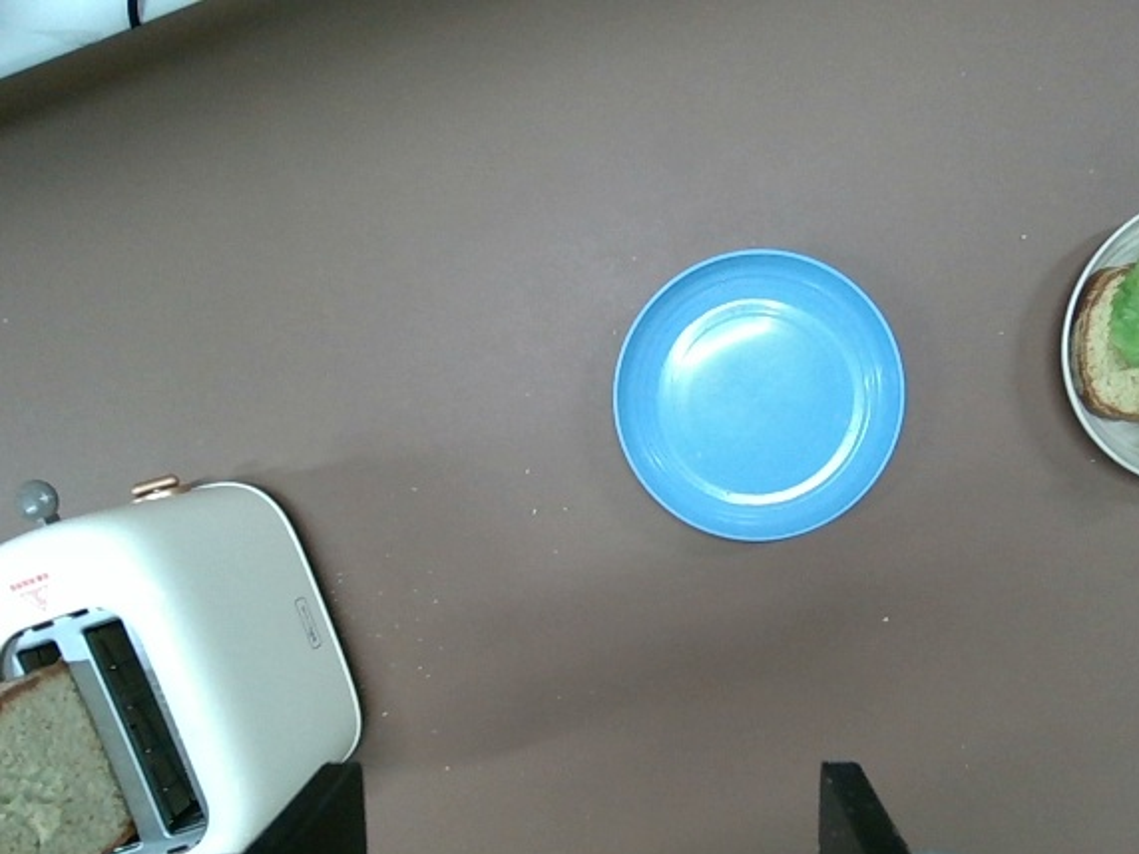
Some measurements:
deeper of the bread slice near (64, 815) and the blue plate	the blue plate
the blue plate measured width	199 millimeters
the bread slice near (64, 815) distance from the toaster near (174, 598)	122 millimeters
